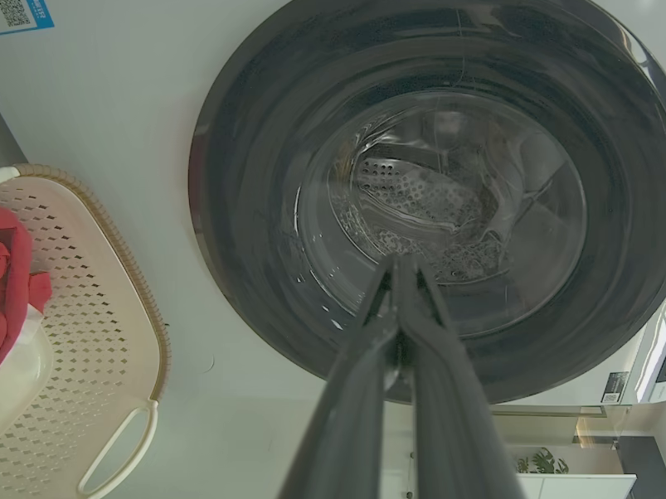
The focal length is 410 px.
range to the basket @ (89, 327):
50.6 cm
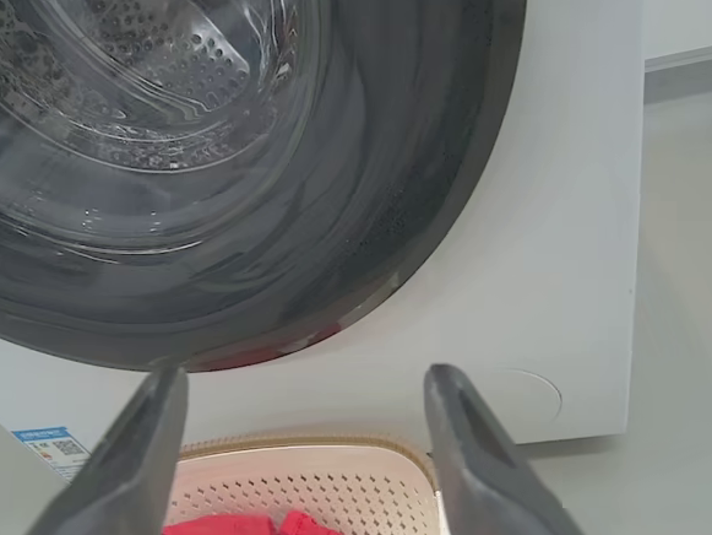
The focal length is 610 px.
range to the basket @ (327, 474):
48.3 cm
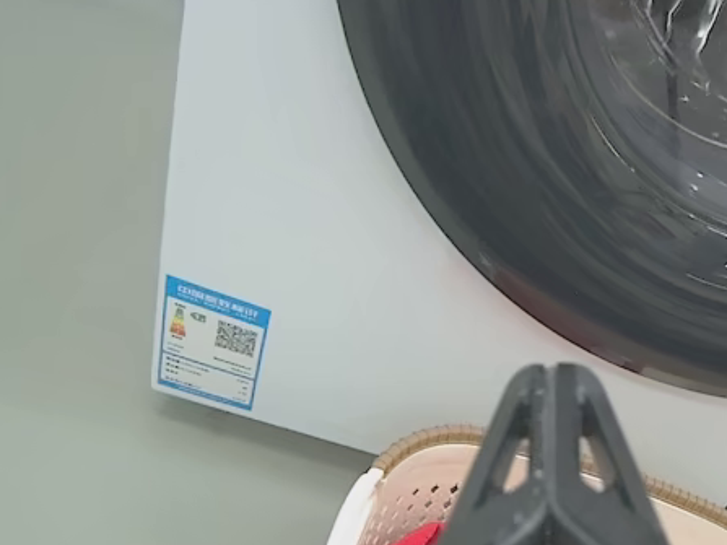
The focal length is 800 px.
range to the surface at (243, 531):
58.4 cm
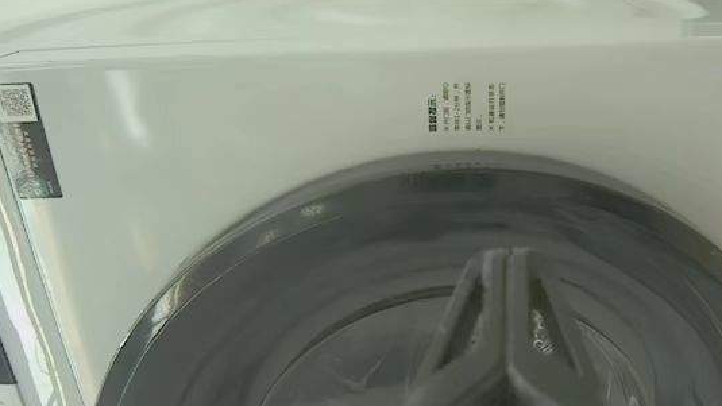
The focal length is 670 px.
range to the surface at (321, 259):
42.0 cm
